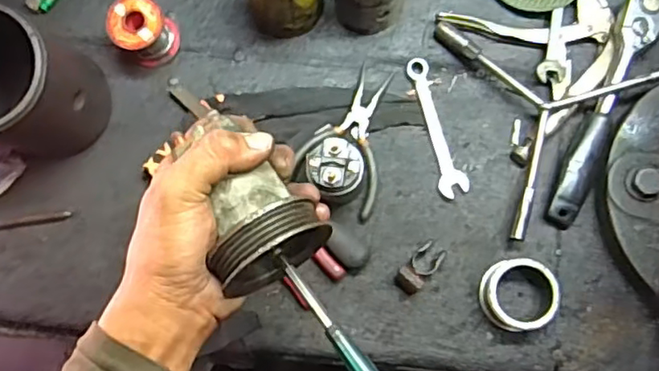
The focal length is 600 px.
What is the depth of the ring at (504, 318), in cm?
53.6
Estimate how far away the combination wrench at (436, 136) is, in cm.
58.4
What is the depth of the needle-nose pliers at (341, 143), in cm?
58.4
